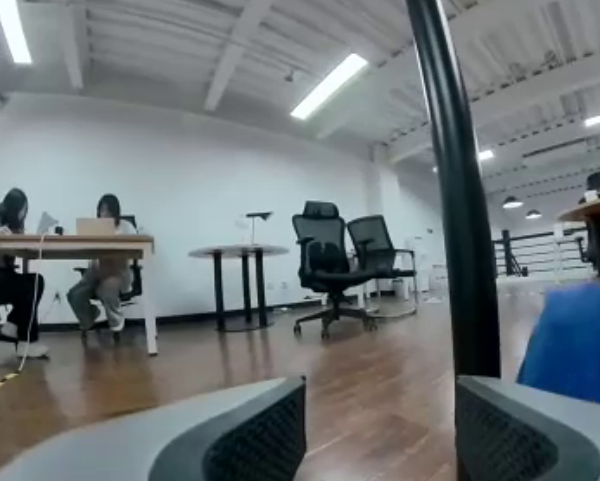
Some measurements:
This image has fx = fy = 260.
How big is the depth gap between the spot at pixel 223,142 and the spot at pixel 363,258? Answer: 1.17m
Tell me the distance from the camera to the spot at pixel 581,182. Answer: 3.15m
What's the camera depth reading for the spot at pixel 341,121? Answer: 3.49m
